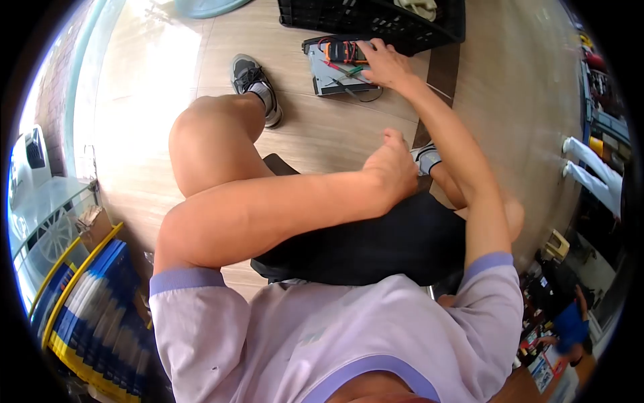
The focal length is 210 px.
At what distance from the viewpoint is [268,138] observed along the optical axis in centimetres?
61.3

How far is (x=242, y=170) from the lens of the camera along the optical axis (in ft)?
0.66

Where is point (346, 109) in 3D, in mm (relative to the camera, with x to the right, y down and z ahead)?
(78, -319, 620)

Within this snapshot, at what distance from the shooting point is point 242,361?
158 millimetres

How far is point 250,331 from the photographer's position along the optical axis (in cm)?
20.0

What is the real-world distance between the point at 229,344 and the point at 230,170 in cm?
17.2

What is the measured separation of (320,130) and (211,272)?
55.3cm

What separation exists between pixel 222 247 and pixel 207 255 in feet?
0.06

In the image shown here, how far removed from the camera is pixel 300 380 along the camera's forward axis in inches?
5.51

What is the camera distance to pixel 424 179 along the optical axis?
0.65m

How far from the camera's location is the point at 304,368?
151 mm

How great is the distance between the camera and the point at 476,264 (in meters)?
0.21

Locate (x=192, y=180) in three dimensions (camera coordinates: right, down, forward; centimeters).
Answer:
(-13.6, -2.7, 18.1)

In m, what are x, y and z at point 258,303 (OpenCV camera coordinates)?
(-0.093, 0.139, 0.262)

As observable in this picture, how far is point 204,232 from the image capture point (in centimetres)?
16.9
